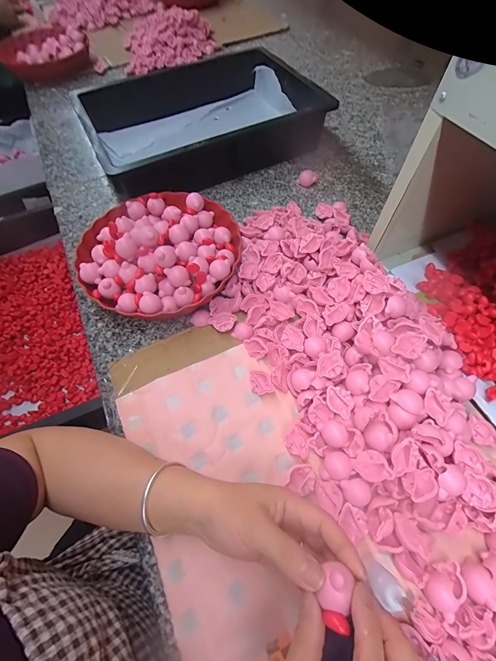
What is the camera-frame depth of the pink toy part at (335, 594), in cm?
19.5
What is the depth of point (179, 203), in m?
0.408
